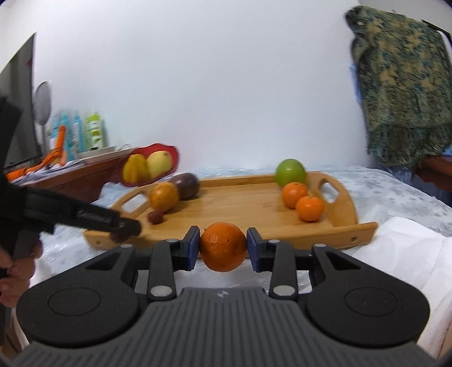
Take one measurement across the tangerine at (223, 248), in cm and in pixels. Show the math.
True size ≈ 3.3 cm
Opposite edges: (223, 222), (223, 272)
Size in pixels = 272 - 222 = 50 px
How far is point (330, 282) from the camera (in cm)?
5.7
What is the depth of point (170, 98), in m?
0.79
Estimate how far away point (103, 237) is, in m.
0.24
